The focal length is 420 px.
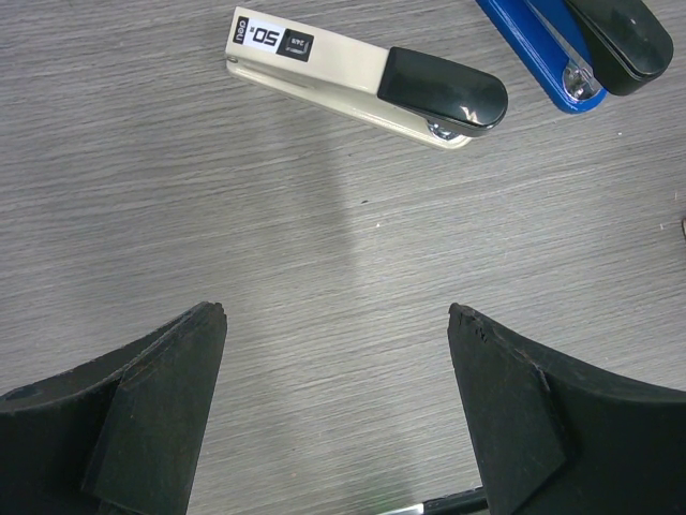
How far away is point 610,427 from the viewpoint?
0.199 feet

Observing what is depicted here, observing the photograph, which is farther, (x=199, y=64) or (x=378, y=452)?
(x=378, y=452)

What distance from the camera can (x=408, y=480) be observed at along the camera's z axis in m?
0.312

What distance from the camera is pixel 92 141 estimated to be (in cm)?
24.0

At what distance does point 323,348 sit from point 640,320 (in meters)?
0.235

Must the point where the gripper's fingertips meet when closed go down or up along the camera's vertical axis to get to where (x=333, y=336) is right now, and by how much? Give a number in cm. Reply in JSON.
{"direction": "down", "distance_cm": 3.3}

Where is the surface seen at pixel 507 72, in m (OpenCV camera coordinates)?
(0.102, -0.117, 0.260)

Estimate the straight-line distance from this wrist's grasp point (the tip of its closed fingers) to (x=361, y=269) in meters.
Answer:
0.127

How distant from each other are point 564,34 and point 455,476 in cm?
30.1

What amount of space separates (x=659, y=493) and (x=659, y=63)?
0.751 feet

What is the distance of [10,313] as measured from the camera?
0.834ft

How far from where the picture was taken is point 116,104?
0.780 feet

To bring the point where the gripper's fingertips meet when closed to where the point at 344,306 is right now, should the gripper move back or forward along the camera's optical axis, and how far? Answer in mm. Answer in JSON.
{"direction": "forward", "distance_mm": 129}

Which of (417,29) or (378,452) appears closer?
(417,29)

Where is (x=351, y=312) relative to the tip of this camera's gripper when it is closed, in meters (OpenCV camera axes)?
(0.008, 0.017, 0.131)

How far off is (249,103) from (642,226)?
278 millimetres

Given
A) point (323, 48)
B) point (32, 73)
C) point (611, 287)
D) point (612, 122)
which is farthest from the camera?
point (611, 287)

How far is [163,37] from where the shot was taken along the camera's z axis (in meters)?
0.234

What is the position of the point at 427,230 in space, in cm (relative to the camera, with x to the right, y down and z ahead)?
(5.4, -1.9, 27.5)

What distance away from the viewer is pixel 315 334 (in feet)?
0.919

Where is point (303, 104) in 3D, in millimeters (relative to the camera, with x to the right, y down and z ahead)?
(-24, -92, 250)

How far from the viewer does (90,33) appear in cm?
22.9

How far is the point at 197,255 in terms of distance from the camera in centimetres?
26.1

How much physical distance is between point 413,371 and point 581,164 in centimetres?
18.0

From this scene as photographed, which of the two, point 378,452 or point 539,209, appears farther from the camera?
point 378,452

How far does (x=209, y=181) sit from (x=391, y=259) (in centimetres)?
12.3

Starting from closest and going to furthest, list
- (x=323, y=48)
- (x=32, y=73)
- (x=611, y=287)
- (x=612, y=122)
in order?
(x=323, y=48) < (x=32, y=73) < (x=612, y=122) < (x=611, y=287)
